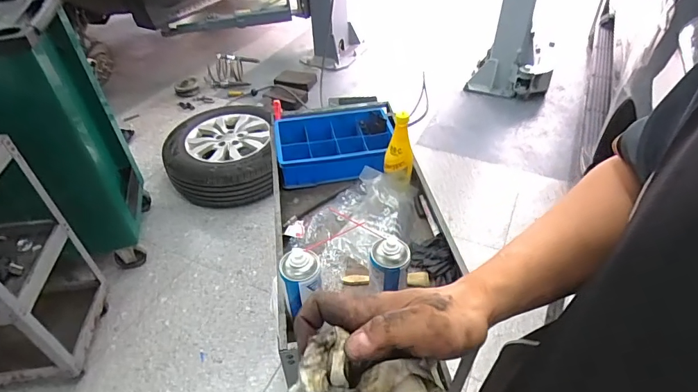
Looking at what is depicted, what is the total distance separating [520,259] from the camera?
33.1cm

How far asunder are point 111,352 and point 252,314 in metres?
0.47

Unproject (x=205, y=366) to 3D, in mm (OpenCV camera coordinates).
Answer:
(-480, 573, 1402)

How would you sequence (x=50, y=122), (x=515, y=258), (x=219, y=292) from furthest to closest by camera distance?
(x=219, y=292) > (x=50, y=122) > (x=515, y=258)

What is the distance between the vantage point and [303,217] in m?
0.93

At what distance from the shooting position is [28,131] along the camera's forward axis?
120.2 centimetres

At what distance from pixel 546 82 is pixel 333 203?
1.97 metres

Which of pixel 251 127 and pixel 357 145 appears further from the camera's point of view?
pixel 251 127

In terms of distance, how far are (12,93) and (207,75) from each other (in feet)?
5.14

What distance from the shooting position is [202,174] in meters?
1.77

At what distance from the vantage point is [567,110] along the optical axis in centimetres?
228.1

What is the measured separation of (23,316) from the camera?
3.486ft

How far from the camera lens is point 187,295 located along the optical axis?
1596 mm

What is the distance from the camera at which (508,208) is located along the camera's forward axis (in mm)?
1866

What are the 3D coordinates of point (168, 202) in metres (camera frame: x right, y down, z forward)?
(-0.816, 0.030, 1.898)

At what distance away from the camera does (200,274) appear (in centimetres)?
168.7

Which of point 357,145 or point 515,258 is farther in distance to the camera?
point 357,145

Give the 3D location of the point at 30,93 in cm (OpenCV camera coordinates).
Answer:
(-86.7, -28.0, 113.9)

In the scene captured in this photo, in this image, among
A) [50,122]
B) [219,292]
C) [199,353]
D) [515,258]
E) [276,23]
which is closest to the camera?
[515,258]

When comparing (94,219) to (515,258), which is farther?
(94,219)

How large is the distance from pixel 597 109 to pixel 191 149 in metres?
1.81

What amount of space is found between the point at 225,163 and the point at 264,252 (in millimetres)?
413

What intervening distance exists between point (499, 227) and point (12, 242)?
170.3cm
